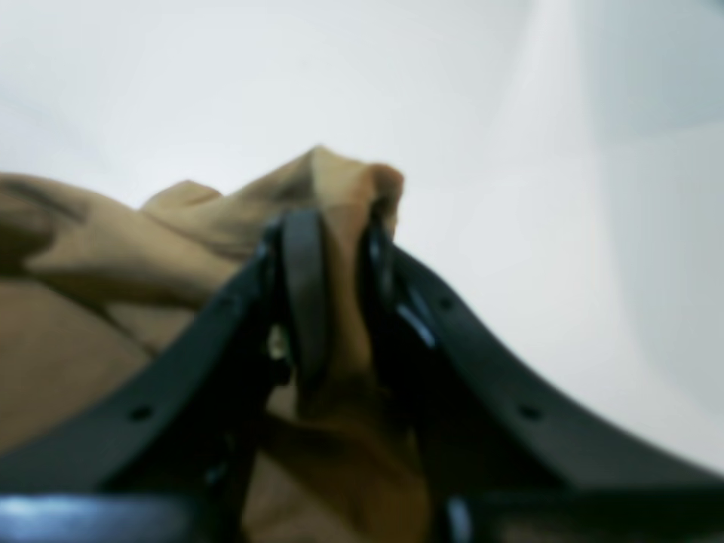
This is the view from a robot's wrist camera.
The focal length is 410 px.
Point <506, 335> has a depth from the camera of 20.4 centimetres.
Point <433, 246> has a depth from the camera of 23.0 centimetres.
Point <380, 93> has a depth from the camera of 29.4 centimetres.
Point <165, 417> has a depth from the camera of 5.6 centimetres.
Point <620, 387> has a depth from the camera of 19.1 centimetres.
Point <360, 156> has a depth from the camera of 26.5 centimetres.
